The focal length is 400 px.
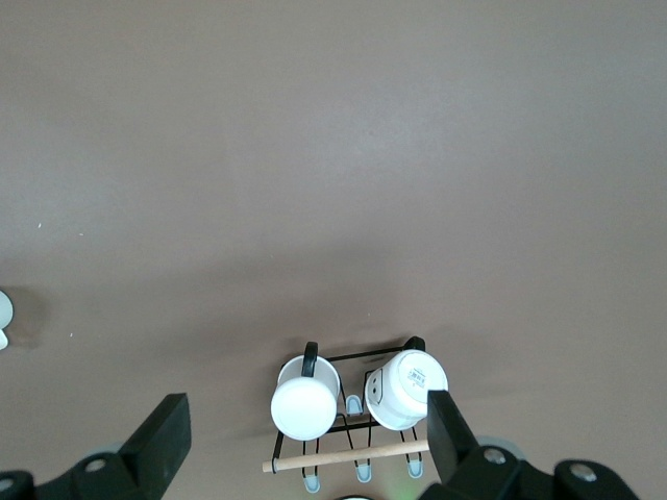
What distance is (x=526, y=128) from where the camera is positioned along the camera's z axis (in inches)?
24.06

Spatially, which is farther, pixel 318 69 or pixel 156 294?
pixel 156 294

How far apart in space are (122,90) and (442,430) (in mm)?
666

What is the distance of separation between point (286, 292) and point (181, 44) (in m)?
0.406

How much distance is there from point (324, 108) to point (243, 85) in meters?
0.126

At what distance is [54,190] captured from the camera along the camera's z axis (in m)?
0.627

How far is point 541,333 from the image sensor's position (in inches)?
26.15

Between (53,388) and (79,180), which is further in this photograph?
(53,388)

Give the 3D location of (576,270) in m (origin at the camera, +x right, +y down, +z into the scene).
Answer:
(0.389, 0.030, 0.647)

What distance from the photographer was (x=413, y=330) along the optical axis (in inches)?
26.14

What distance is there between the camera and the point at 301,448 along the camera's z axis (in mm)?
636

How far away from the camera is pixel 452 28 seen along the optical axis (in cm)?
58.8

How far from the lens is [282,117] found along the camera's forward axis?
0.610 meters

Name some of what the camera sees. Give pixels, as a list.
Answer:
- mug rack (349, 418)

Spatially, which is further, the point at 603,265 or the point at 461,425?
the point at 603,265

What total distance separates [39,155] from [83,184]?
0.079 metres

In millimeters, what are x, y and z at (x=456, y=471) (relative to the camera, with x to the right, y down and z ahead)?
(31, 56, 102)

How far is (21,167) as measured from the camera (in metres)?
0.620
